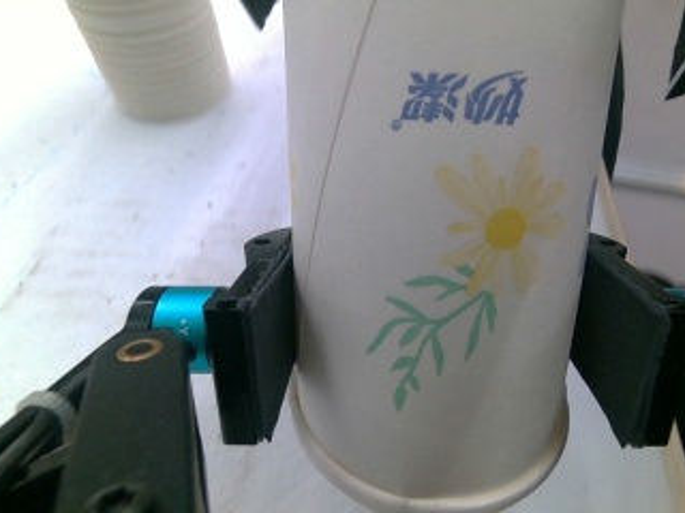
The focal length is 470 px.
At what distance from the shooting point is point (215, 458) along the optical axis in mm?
162

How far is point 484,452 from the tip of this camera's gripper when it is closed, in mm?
43

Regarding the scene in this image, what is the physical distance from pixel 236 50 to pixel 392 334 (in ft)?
1.095

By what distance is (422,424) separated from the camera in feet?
0.253

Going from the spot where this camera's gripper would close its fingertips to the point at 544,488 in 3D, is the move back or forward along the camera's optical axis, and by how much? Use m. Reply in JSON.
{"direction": "forward", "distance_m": 0.035}

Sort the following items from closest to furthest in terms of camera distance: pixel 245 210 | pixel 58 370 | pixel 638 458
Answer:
pixel 638 458 < pixel 58 370 < pixel 245 210

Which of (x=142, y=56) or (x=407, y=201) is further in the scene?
(x=142, y=56)

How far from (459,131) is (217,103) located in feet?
0.874

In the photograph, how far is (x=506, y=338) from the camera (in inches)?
2.87

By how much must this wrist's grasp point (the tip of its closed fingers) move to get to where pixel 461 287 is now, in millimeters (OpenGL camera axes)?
(-2, 3, 42)

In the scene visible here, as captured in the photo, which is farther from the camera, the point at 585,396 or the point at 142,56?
the point at 142,56

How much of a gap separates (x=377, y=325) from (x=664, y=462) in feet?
0.465

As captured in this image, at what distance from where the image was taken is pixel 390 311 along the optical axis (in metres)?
0.073

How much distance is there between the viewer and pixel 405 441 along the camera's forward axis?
7.8 centimetres

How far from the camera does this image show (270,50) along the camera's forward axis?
13.77 inches

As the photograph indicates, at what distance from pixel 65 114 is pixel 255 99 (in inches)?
4.57

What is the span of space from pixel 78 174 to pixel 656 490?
300mm

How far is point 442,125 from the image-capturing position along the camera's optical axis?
0.204ft

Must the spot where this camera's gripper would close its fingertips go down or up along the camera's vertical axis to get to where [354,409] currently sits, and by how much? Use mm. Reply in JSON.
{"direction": "down", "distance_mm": 19}

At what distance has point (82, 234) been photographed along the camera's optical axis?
0.768 feet

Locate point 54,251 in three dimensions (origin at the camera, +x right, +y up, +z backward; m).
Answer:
(-0.133, 0.002, -0.228)

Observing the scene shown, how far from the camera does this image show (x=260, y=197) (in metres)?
0.245

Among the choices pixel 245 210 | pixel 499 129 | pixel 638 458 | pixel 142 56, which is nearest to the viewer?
pixel 499 129

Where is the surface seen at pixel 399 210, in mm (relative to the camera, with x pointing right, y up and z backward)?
(8, 7, -68)

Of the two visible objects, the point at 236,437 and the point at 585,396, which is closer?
the point at 236,437

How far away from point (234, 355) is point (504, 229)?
4.6cm

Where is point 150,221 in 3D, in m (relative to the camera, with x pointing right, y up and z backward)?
(-0.093, 0.017, -0.237)
